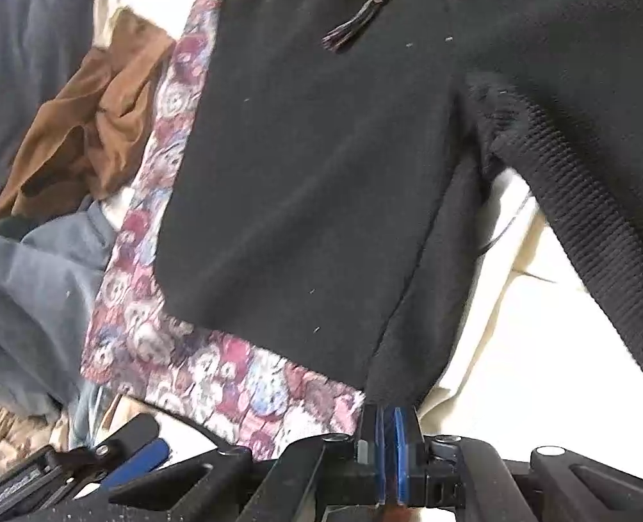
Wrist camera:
Q: Can you tell how far the surface at (335, 5) is from the camera?
[A] 0.564 metres [B] 0.293 metres [C] 0.153 metres [D] 0.079 metres
A: [B] 0.293 metres
Q: Which of these two is further from the camera: the surface at (57, 68), the surface at (183, 474)?
[A] the surface at (183, 474) [B] the surface at (57, 68)
A: [B] the surface at (57, 68)
Q: Distance of the surface at (32, 18) from camera < 1.1 metres?
[A] Yes [B] No
A: [A] Yes
Q: In this picture, how far from the camera is the surface at (146, 360)?
[A] 1.744 metres [B] 0.798 metres [C] 0.167 metres [D] 0.365 metres
A: [D] 0.365 metres
Q: Let me know the depth of the surface at (334, 453).
[A] 0.069 metres [B] 0.140 metres [C] 0.098 metres
A: [C] 0.098 metres
